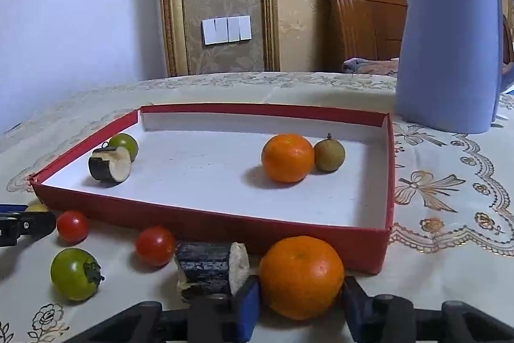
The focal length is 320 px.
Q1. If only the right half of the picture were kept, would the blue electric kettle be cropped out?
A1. no

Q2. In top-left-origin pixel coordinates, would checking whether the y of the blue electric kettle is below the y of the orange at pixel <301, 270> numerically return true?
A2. yes

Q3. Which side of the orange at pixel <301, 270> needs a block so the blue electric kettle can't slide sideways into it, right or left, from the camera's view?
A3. right

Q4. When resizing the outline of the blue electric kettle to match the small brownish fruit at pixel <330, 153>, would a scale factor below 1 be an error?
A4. no

